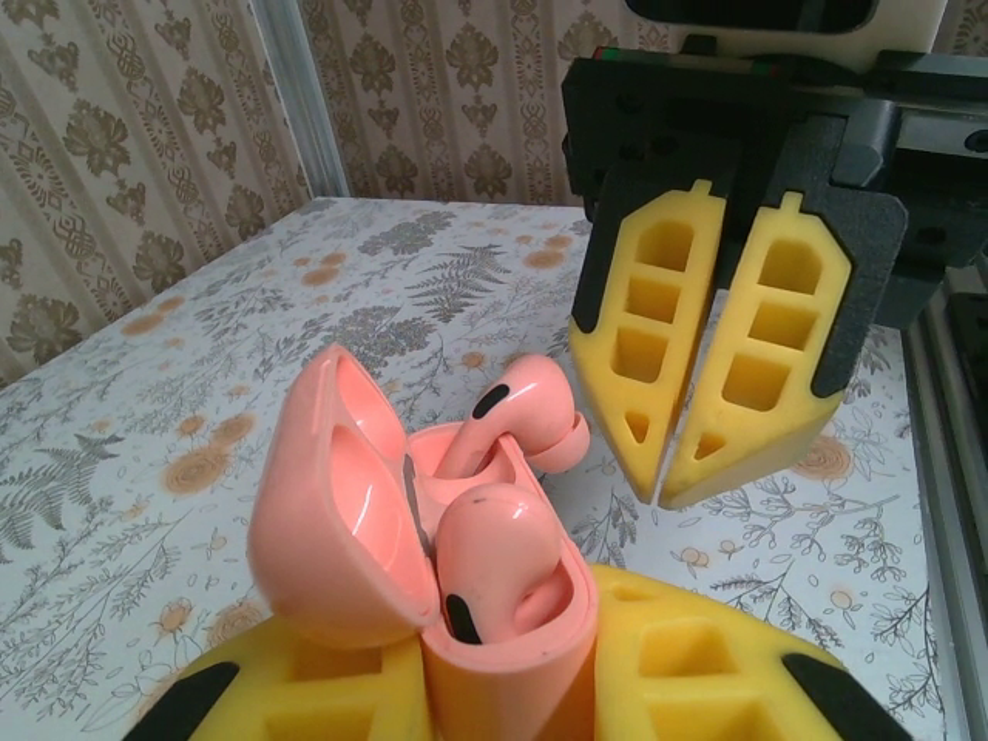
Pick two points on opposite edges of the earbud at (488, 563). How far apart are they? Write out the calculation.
Physical size ≈ 1.5 cm
Edge pixels: (437, 571), (561, 553)
Apparent size = √((561 − 437)² + (571 − 553)²) = 125 px
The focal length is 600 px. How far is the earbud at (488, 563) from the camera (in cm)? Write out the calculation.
Depth = focal length × physical size ÷ apparent size = 600 × 1.5 ÷ 125 = 7.2 cm
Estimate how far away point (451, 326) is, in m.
0.524
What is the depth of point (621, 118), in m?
0.139
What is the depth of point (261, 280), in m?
0.653
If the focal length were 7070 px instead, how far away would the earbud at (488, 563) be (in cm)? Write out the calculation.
Depth = focal length × physical size ÷ apparent size = 7070 × 1.5 ÷ 125 = 84.8 cm
